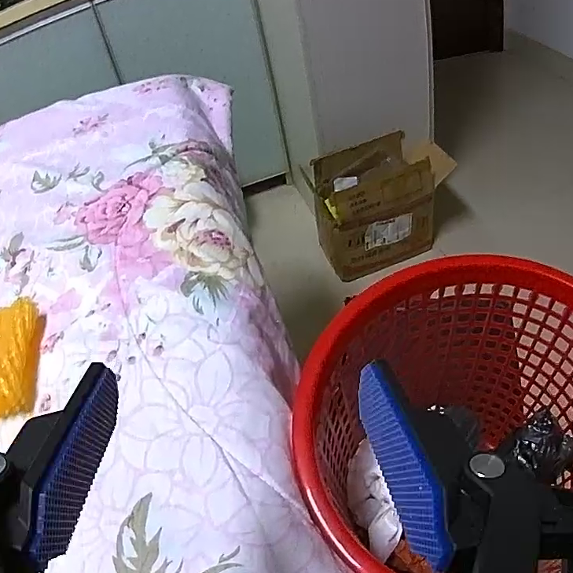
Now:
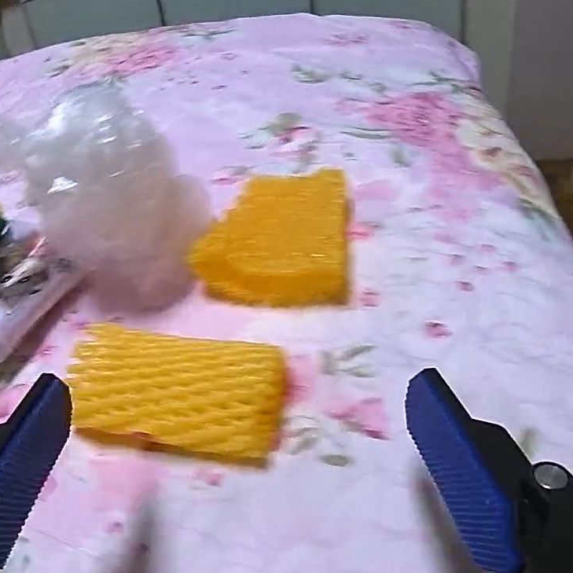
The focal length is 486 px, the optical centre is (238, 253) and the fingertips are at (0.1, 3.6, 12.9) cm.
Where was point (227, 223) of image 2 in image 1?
out of view
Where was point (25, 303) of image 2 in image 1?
out of view
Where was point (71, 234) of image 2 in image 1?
out of view
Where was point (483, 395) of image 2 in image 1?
[112, 476]
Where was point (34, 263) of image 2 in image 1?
out of view
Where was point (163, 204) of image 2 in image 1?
out of view
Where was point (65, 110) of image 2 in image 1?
out of view
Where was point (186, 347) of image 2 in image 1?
out of view
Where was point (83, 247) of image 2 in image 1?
out of view
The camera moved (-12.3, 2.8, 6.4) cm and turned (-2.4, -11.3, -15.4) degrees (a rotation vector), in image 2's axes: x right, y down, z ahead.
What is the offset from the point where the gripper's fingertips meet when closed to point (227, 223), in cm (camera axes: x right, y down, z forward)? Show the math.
Match in image 1: out of view, so can't triangulate
Estimated depth ≈ 21.5 cm
Right of the camera = (x − centre x) × depth / focal length = (227 − 238) × 21.5 / 486 = -0.5 cm
Down from the camera = (y − centre y) × depth / focal length = (223 − 253) × 21.5 / 486 = -1.3 cm
Offset = (right, down, depth) − fingertips = (-0.5, -1.3, 21.5) − (0.1, 3.6, 12.9) = (-0.6, -4.9, 8.6) cm
Between the fingers? no
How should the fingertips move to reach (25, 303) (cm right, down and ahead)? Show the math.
Match in image 1: out of view, so can't triangulate
Estimated depth ≈ 19.6 cm
Right of the camera ≈ -9.3 cm
Down from the camera ≈ 2.2 cm
Offset = (right, down, depth) − fingertips = (-9.3, 2.2, 19.6) − (0.1, 3.6, 12.9) = (-9.4, -1.4, 6.7) cm
Between the fingers? no
